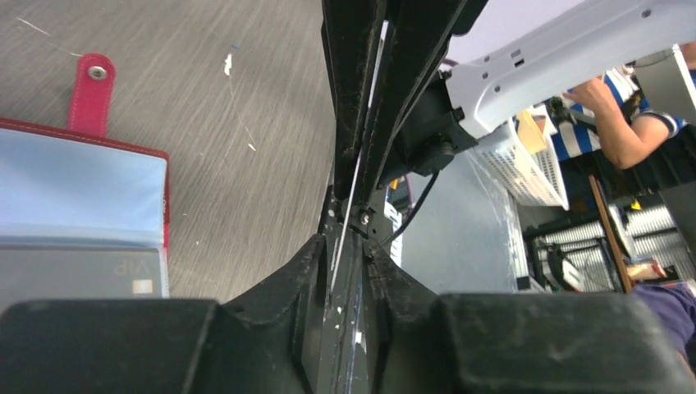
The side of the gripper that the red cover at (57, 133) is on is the left.
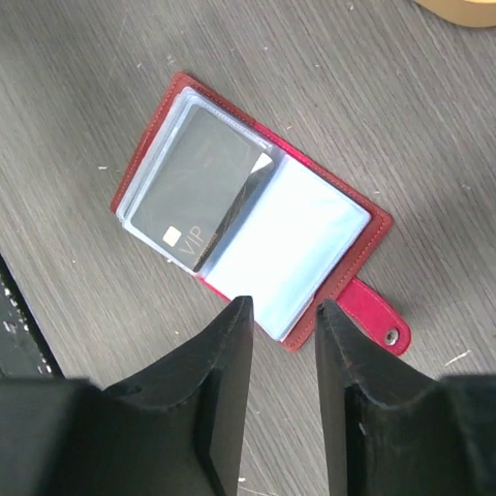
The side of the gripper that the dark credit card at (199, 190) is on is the left.
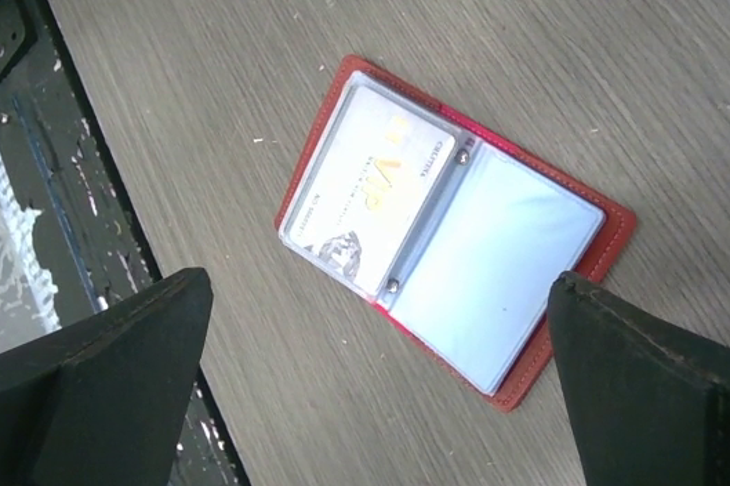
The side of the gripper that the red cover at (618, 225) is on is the right.
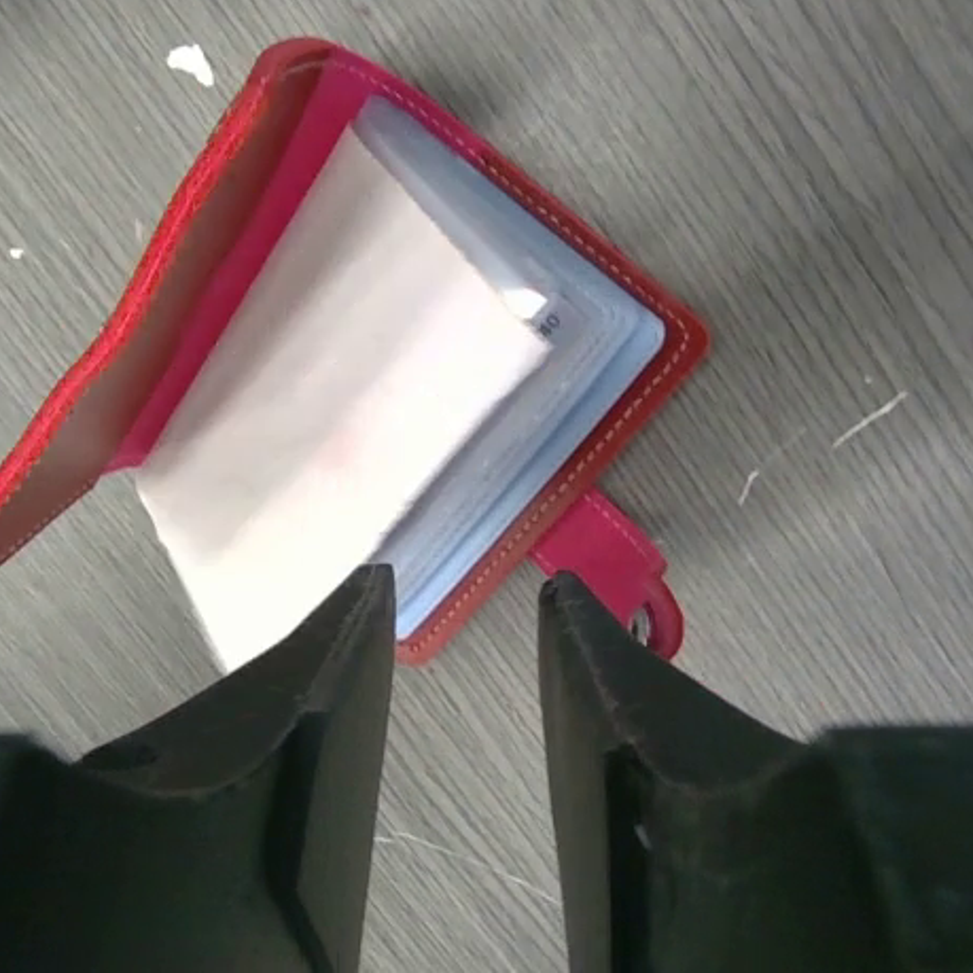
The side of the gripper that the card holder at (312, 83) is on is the left.
